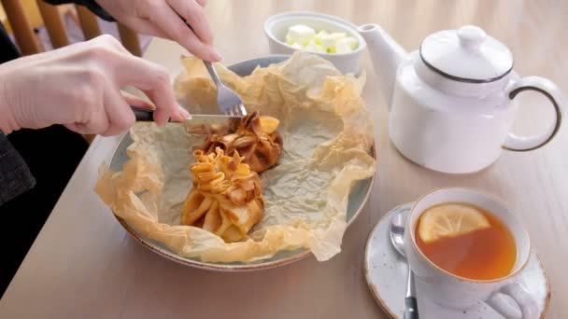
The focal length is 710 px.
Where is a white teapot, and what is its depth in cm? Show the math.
Position in the image: (454, 97)
Endpoints: (359, 30), (551, 138)
Size in the image = sqrt((551 - 359)**2 + (138 - 30)**2) = 220 px
Physical size ~ 19.4 cm
Distance = focal length * physical size / size in the image = 710 * 19.4 / 220 = 62.6 cm
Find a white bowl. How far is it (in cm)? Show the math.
Position in the image: (318, 24)
Endpoints: (264, 22), (363, 50)
Size in the image = sqrt((363 - 264)**2 + (50 - 22)**2) = 103 px
Physical size ~ 11.5 cm
Distance = focal length * physical size / size in the image = 710 * 11.5 / 103 = 79.3 cm
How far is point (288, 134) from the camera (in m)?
0.73
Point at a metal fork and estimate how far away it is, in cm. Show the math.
Position in the image: (222, 91)
Endpoints: (172, 7), (238, 116)
Size in the image = sqrt((238 - 172)**2 + (116 - 7)**2) = 127 px
Physical size ~ 12.5 cm
Distance = focal length * physical size / size in the image = 710 * 12.5 / 127 = 69.9 cm
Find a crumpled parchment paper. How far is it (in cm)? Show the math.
Position in the image: (286, 187)
Endpoints: (109, 206), (370, 128)
Size in the image = sqrt((370 - 109)**2 + (206 - 128)**2) = 272 px
Physical size ~ 25.6 cm
Distance = focal length * physical size / size in the image = 710 * 25.6 / 272 = 66.8 cm
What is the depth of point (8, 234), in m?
0.73
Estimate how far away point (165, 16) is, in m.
0.66
